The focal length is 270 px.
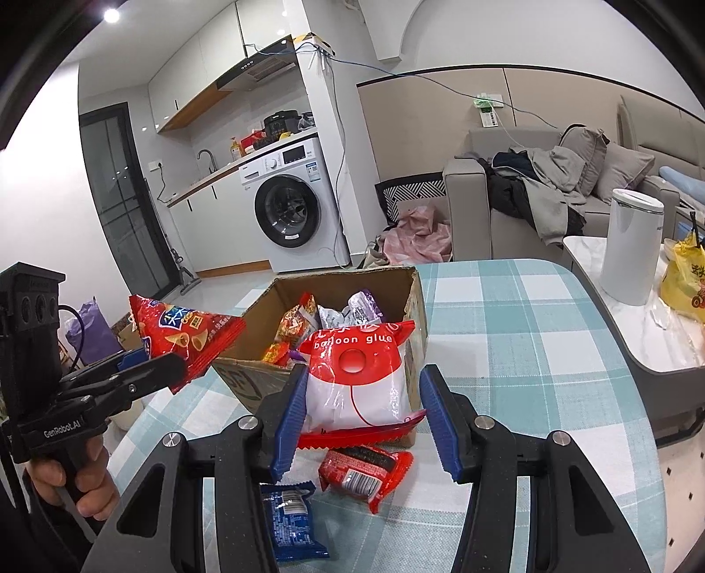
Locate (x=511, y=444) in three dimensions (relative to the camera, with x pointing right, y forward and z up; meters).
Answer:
(0.042, 0.062, -0.040)

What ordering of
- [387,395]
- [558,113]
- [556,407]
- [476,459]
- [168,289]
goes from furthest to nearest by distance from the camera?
[168,289], [558,113], [556,407], [387,395], [476,459]

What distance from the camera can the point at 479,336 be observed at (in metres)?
0.33

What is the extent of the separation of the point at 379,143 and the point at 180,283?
2491 millimetres

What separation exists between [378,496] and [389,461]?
34 mm

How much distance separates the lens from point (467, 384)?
0.27 meters

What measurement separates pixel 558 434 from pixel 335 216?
5.630 ft

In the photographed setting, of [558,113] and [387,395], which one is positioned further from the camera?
[558,113]

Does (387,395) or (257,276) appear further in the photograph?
(257,276)

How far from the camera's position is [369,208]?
178.9 cm

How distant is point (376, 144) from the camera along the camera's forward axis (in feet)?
6.17

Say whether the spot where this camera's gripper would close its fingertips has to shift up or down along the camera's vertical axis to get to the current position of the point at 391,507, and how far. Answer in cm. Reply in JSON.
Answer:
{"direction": "down", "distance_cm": 13.3}

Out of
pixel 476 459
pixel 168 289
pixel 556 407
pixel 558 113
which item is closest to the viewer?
pixel 476 459

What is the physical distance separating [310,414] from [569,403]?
0.26 m

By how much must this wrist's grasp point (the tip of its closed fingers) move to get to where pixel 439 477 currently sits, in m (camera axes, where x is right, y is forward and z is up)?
(0.063, 0.064, -0.112)

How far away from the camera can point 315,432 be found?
0.11 metres

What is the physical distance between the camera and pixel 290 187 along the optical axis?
61.96 inches

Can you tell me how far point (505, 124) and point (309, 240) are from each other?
170.6 cm

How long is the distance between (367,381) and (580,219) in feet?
4.62

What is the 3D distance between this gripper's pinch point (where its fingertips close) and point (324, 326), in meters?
0.19

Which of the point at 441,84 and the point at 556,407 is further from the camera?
the point at 441,84

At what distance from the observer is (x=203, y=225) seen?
2.20 meters

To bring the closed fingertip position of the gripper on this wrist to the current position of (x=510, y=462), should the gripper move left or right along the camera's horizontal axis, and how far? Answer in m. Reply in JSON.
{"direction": "right", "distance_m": 0.037}

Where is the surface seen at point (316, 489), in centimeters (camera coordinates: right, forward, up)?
(-4.5, 20.6, -17.0)

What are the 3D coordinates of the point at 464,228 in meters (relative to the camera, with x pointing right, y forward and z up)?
(0.485, 1.229, 0.379)

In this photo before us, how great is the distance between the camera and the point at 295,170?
59.15 inches

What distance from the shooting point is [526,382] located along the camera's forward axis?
249 mm
